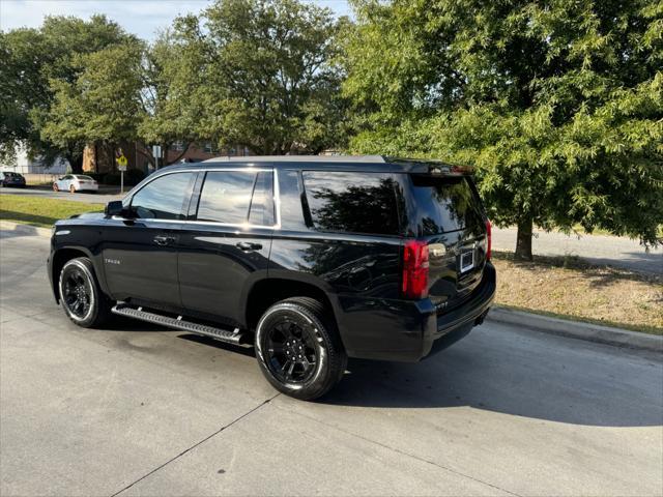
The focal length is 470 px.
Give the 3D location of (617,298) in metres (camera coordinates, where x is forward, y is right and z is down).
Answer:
(7.18, 4.35, 0.76)

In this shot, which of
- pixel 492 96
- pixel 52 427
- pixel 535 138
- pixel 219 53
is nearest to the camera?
pixel 52 427

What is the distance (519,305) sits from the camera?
276 inches

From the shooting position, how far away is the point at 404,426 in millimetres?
3393

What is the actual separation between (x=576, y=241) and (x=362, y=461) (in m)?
13.1

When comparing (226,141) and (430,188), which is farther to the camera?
(226,141)

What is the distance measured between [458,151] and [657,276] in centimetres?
482

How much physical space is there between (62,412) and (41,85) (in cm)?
4998

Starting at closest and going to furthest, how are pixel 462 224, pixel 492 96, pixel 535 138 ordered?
pixel 462 224, pixel 535 138, pixel 492 96

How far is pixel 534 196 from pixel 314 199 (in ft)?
15.9

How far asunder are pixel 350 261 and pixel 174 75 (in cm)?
3102

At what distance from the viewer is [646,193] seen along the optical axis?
269 inches

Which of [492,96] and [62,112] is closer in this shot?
[492,96]

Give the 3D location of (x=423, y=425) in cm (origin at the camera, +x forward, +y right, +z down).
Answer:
(342, 66, 128)

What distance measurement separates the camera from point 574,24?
6.40 metres

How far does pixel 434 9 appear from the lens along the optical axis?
301 inches

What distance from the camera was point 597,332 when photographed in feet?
17.5

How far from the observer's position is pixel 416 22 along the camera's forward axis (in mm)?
7871

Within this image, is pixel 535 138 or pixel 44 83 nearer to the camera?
pixel 535 138

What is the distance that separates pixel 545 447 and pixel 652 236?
5.73 metres

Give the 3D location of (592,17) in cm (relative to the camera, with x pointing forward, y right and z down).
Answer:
(625, 344, -306)

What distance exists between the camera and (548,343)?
17.0ft

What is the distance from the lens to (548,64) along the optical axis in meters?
7.05
